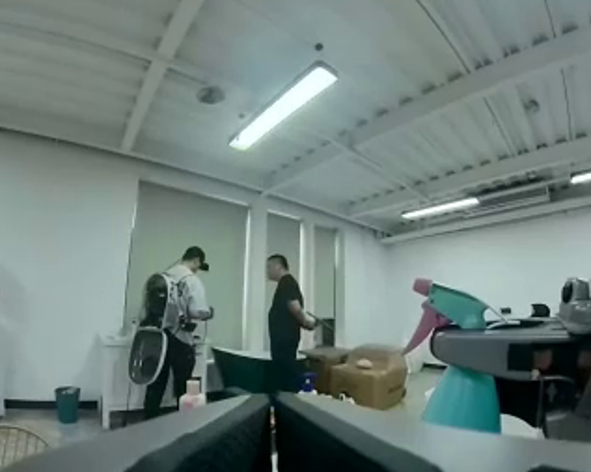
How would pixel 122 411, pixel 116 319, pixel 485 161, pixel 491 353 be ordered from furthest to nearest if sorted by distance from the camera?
pixel 485 161 > pixel 116 319 > pixel 122 411 > pixel 491 353

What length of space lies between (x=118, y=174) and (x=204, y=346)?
198.5 cm

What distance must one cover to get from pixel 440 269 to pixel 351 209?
1.854m

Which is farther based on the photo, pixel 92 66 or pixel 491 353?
pixel 92 66

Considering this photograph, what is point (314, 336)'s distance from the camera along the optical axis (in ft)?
13.166

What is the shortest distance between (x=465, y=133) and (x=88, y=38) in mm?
3292

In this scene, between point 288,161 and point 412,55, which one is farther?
point 288,161

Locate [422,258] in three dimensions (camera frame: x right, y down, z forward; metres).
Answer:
(2.241, 0.379, 4.800)

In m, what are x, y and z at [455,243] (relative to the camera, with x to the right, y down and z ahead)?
(2.667, 0.104, 4.417)

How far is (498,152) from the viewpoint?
2.829 metres

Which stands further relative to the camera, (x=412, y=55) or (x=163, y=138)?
(x=163, y=138)

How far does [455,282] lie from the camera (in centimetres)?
433.6

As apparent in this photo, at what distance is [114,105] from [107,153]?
65.3 centimetres

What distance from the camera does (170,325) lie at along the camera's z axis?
76.49 inches

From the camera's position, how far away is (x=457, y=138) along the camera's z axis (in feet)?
8.798

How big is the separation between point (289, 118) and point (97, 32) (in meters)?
1.667

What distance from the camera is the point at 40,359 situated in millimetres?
1779

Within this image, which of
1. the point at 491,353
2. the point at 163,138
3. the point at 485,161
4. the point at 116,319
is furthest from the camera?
the point at 485,161

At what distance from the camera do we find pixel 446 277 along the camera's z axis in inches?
175.50

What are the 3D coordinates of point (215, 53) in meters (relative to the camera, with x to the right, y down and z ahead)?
(-0.524, -1.269, 1.707)

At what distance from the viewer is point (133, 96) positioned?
201.4 cm

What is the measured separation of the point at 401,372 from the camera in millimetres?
2892

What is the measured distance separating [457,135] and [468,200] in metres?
1.075
